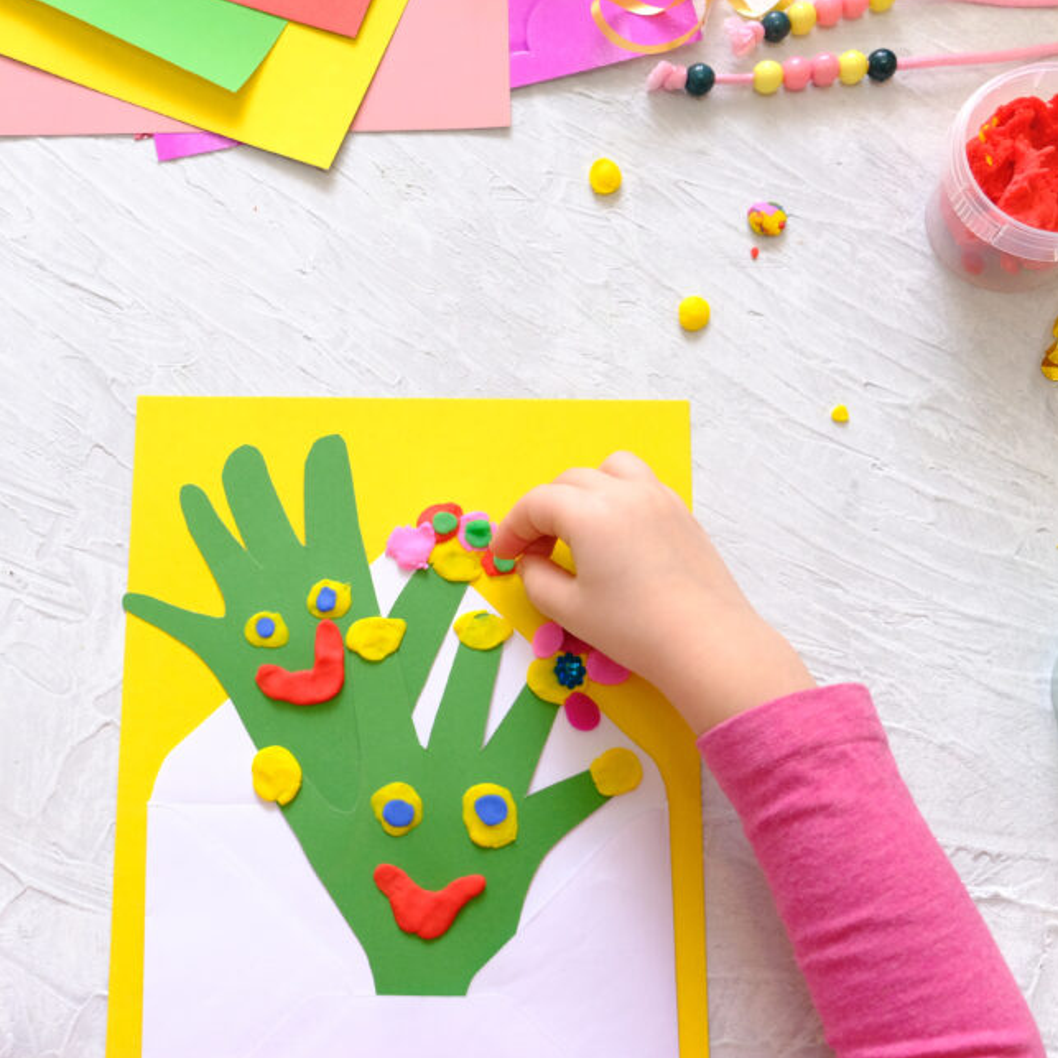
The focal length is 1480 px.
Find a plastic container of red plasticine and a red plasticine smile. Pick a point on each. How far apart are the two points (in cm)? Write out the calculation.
Plastic container of red plasticine: at (1011, 239), depth ≈ 38.6 cm
Red plasticine smile: at (425, 902), depth ≈ 37.1 cm
Gap across the image ≈ 22.9 cm
Depth gap = 38.6 − 37.1 = 1.5 cm
Total distance = √(gap across the image² + depth gap²) = √(22.9² + 1.5²) = 22.9 cm
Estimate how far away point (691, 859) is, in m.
0.376
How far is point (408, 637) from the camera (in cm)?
38.7
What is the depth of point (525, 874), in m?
0.375
